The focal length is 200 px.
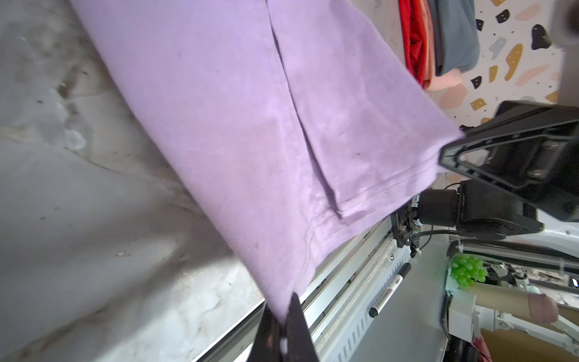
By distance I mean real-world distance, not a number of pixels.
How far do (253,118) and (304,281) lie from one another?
0.11 metres

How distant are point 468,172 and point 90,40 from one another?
26.5 centimetres

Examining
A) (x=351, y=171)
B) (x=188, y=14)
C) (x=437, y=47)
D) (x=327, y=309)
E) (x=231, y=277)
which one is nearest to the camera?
(x=188, y=14)

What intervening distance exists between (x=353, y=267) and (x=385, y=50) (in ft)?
0.74

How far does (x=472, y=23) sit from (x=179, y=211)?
0.56 metres

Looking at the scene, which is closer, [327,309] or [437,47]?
[327,309]

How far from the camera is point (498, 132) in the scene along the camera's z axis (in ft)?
0.52

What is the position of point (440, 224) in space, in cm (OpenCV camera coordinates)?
(27.6, 5.8, 36.4)

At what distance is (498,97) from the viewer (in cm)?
48.9

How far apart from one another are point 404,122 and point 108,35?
0.647ft

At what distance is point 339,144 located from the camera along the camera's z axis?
0.17m

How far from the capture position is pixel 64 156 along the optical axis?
0.299ft

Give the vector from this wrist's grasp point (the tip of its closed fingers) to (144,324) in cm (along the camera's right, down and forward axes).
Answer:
(-7.7, 1.8, 1.8)

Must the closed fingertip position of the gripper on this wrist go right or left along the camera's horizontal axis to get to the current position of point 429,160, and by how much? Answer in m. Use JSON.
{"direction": "right", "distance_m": 0.117}

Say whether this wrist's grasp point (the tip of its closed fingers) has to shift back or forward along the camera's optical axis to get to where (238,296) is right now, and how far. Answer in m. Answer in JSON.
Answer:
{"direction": "forward", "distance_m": 0.057}

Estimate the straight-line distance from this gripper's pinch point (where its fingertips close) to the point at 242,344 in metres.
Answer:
0.09

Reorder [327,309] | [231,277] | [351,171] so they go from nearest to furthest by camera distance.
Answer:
[231,277], [351,171], [327,309]

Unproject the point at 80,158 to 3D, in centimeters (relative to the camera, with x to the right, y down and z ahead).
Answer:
(-9.5, -1.4, 9.4)

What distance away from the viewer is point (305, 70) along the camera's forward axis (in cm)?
16.7

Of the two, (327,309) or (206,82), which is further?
(327,309)

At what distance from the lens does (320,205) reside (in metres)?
0.17

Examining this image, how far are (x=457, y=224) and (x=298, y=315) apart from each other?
38.0 cm

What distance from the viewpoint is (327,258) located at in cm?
22.3

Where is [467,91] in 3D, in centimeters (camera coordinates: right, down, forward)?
(46.2, -23.3, 51.7)

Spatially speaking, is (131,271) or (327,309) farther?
(327,309)

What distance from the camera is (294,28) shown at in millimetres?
162

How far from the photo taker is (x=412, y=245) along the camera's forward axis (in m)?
0.41
